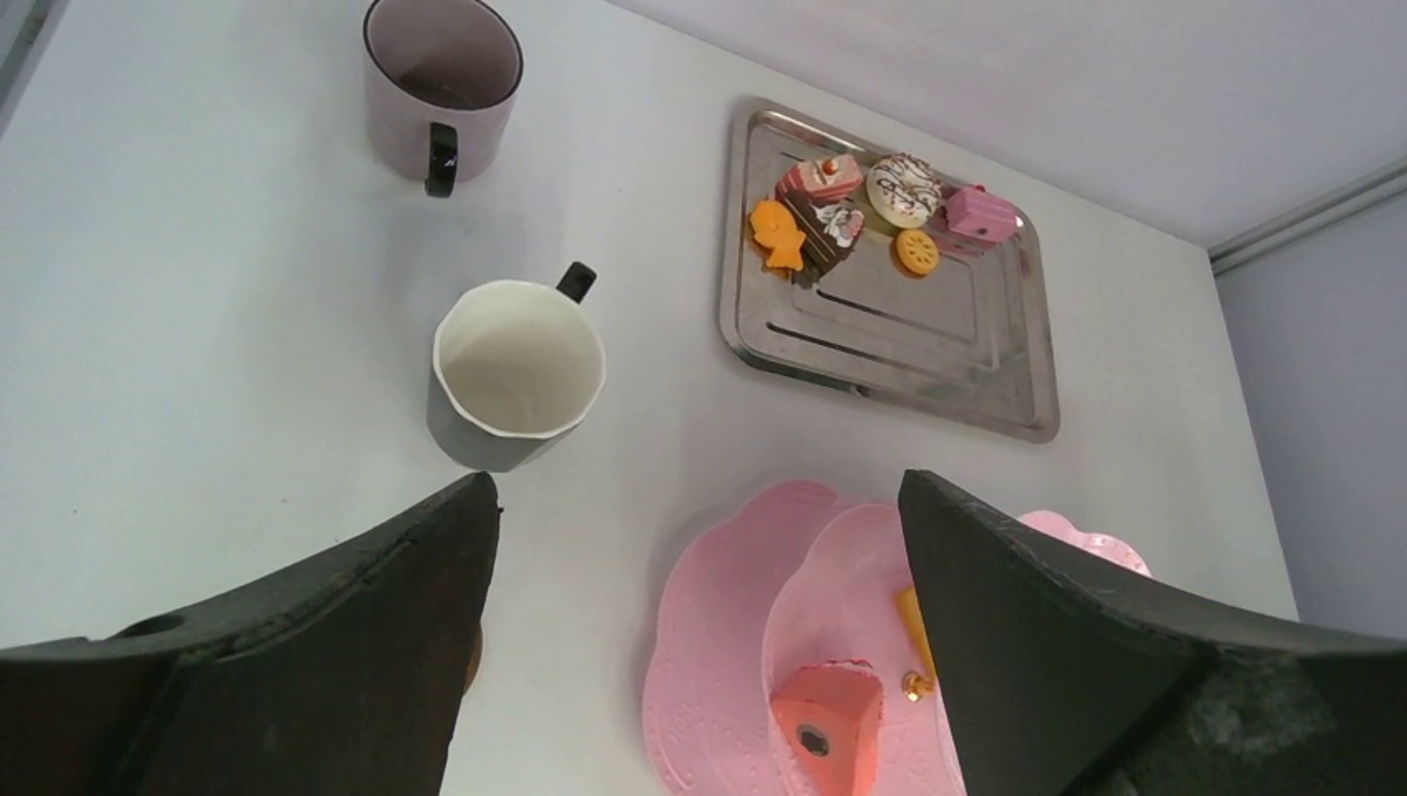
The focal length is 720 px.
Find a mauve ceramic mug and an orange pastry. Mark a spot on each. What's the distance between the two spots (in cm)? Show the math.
Mauve ceramic mug: pixel (442, 42), depth ≈ 45.5 cm
Orange pastry: pixel (778, 236), depth ≈ 57.4 cm
Difference across the image ≈ 24.8 cm
Depth difference = 57.4 - 45.5 = 11.9 cm
Straight-line distance = √(difference across the image² + depth difference²) = √(24.8² + 11.9²) = 27.5 cm
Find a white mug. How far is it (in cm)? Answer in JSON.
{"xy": [520, 352], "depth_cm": 41.1}
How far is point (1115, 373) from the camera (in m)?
0.730
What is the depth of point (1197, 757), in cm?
6.1
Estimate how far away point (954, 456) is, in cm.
60.0
